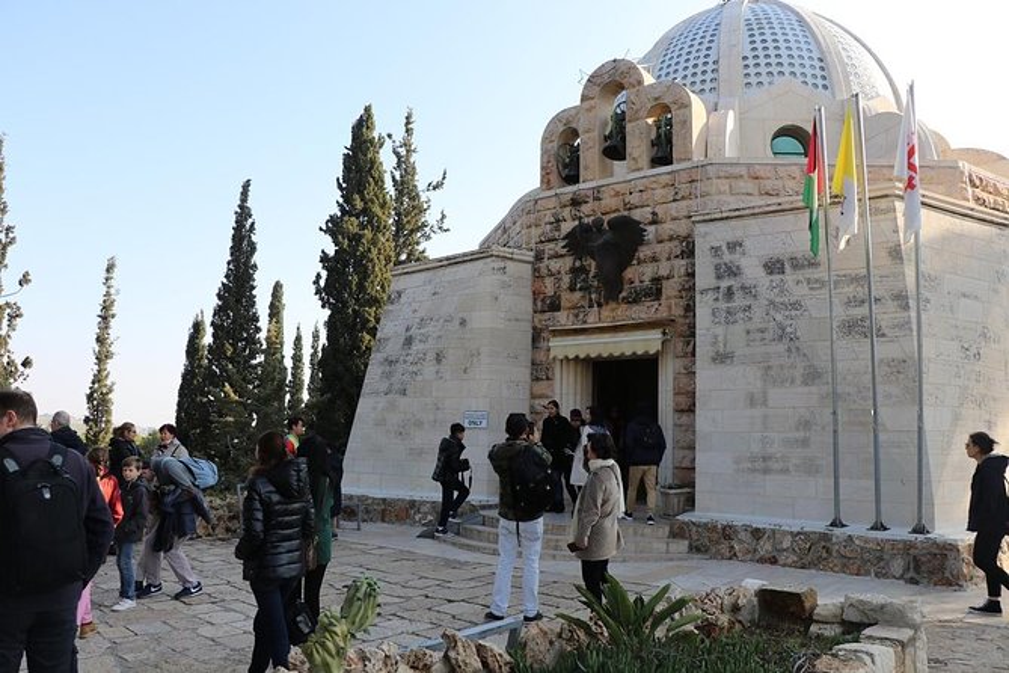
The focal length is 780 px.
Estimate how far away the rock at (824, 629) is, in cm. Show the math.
Edge pixels: (809, 628), (844, 629)
True span ≈ 20.0 cm
Span in the image = √((844 - 809)² + (629 - 628)²) = 35 px
Depth = focal length × true span / span in the image = 780 × 20.0 / 35 = 445.7 cm
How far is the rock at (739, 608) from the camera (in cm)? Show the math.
Edge pixels: (742, 585), (742, 626)
True span ≈ 24.3 cm
Span in the image = 626 - 585 = 41 px
Depth = focal length × true span / span in the image = 780 × 24.3 / 41 = 462.3 cm
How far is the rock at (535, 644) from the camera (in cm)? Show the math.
Edge pixels: (537, 621), (537, 667)
True span ≈ 21.9 cm
Span in the image = 667 - 621 = 46 px
Depth = focal length × true span / span in the image = 780 × 21.9 / 46 = 371.3 cm
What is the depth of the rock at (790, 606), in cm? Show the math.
Edge pixels: (757, 606), (817, 606)
True span ≈ 35.8 cm
Span in the image = 817 - 757 = 60 px
Depth = focal length × true span / span in the image = 780 × 35.8 / 60 = 465.4 cm
